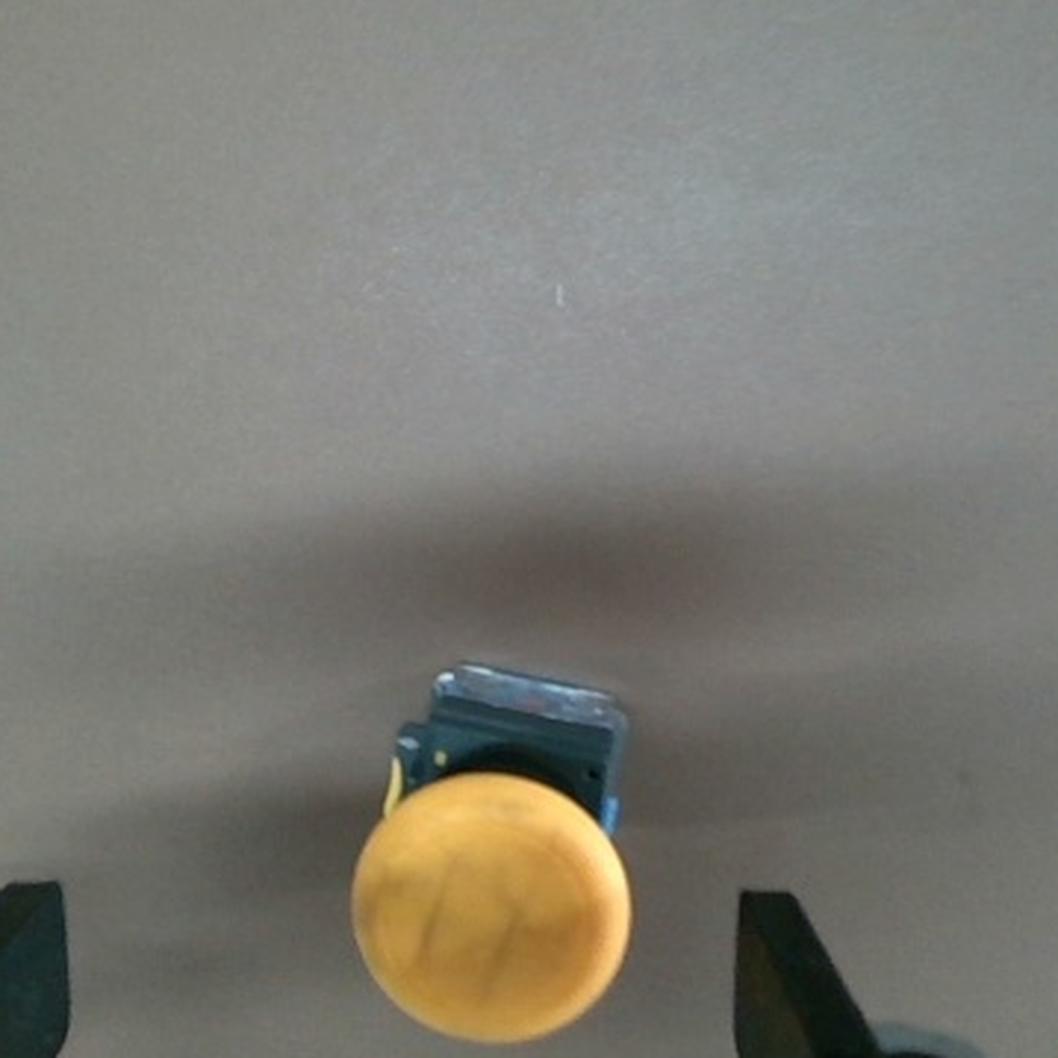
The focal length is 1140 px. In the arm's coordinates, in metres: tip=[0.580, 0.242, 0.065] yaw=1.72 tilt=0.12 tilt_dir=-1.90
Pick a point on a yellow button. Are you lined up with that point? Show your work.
Yellow button: at (493, 897)
Spot straight below the gripper: (412, 920)
Error right in the image ≈ 0.013 m
Error up in the image ≈ 0.006 m
Image right, in the arm's axes = (cos(yaw), sin(yaw)) = (cos(1.72), sin(1.72)) = (-0.149, 0.989)
Image up, in the arm's axes = (-sin(yaw), cos(yaw)) = (-0.989, -0.149)
Move = error right × image right + error up × image up = 0.013 × (-0.149, 0.989) + 0.006 × (-0.989, -0.149) = (-0.008, 0.012) m
New position = tip + move = (0.580, 0.242) + (-0.008, 0.012) = (0.572, 0.254) m
Distance to move = √((-0.008)² + 0.012²) = 0.014 m
Lined up (within 0.02 m)? 0.014 < 0.02, so yes
